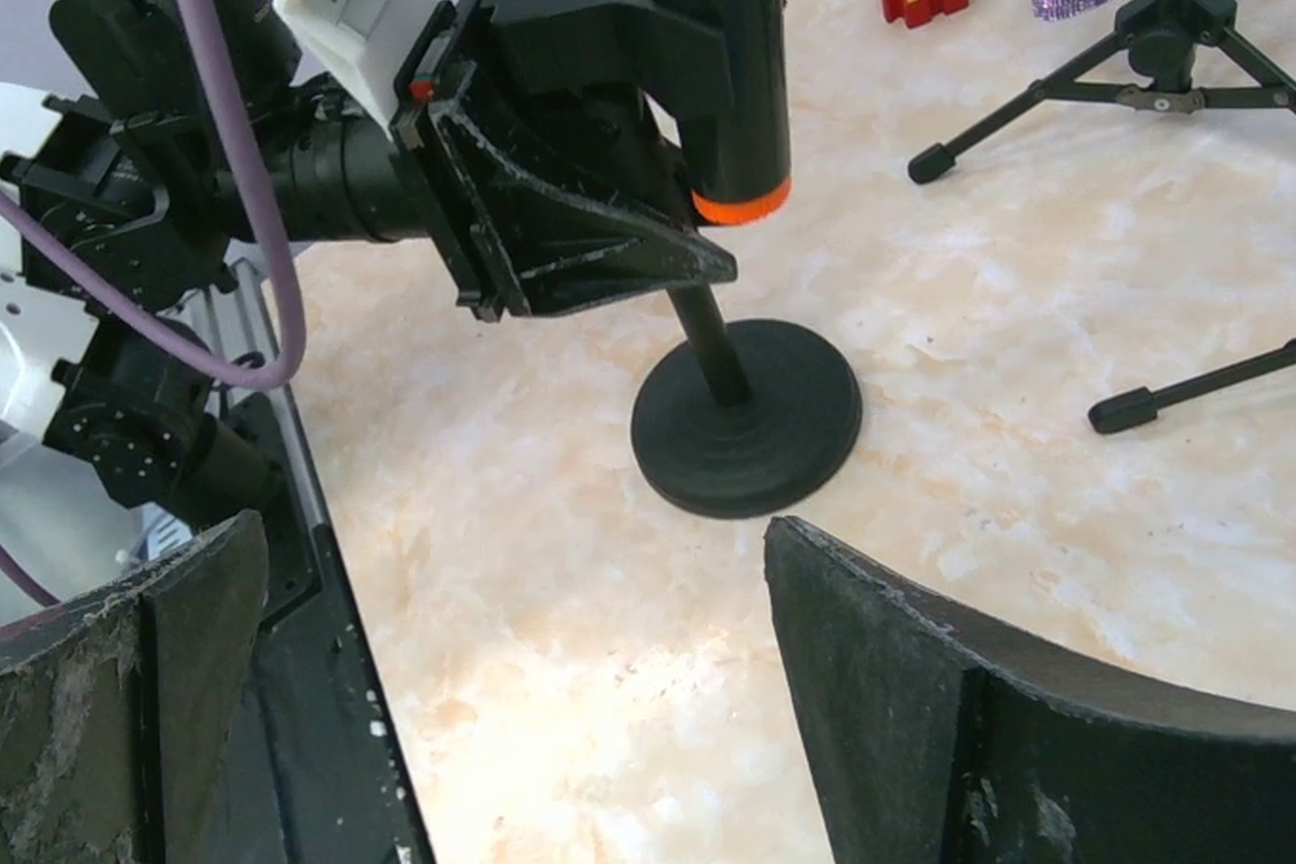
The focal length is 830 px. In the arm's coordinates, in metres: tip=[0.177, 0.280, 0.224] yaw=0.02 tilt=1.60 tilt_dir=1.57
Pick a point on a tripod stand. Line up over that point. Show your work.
Tripod stand: at (1178, 19)
Spot straight below the gripper: (774, 840)
Error right in the picture ~ 0.246 m
Error up in the picture ~ 0.272 m
Picture right, in the arm's axes = (cos(yaw), sin(yaw)) = (cos(0.02), sin(0.02)) = (1.000, 0.020)
Picture up, in the arm's axes = (-sin(yaw), cos(yaw)) = (-0.020, 1.000)
Move = error right * picture right + error up * picture up = 0.246 * (1.000, 0.020) + 0.272 * (-0.020, 1.000) = (0.241, 0.277) m
Goal = tip + move = (0.177, 0.280) + (0.241, 0.277) = (0.418, 0.557) m
Distance to move = sqrt(0.241**2 + 0.277**2) = 0.367 m
Lined up before the move (within 0.02 m)? 0.367 >= 0.02, so no
